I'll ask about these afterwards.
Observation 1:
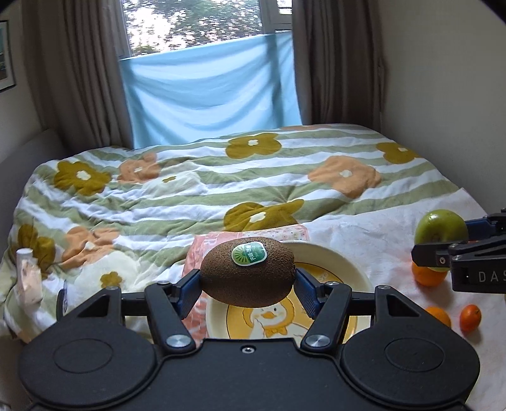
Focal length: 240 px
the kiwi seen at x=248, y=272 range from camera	13 centimeters
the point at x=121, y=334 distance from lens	6 centimeters
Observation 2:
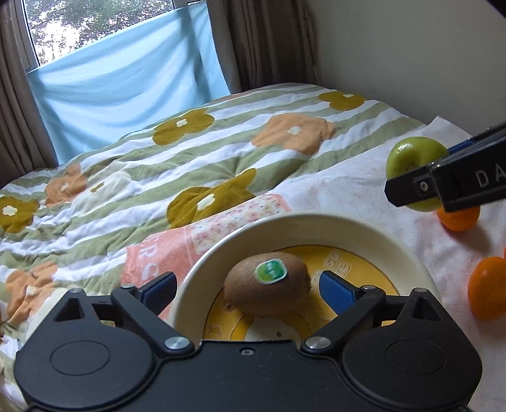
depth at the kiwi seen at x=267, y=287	15 centimeters
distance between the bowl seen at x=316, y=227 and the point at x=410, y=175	11 centimeters
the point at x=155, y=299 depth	11 centimeters
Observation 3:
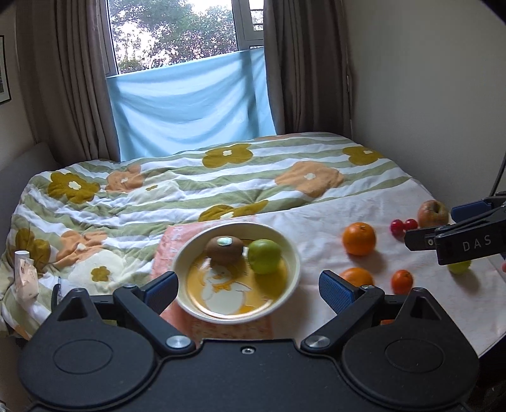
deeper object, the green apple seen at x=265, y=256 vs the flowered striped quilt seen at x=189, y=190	the flowered striped quilt
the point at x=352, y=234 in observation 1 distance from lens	36 centimeters
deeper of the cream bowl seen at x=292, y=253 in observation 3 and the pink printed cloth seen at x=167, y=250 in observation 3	the pink printed cloth
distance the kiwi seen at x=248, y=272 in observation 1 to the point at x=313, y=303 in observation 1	4 centimeters
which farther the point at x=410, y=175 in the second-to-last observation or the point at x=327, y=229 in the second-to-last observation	the point at x=327, y=229 in the second-to-last observation
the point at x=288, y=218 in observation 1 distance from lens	67 centimeters
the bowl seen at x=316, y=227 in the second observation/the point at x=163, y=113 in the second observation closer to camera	the bowl seen at x=316, y=227 in the second observation
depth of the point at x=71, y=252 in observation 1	65 centimeters
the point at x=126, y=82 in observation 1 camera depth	117 centimeters
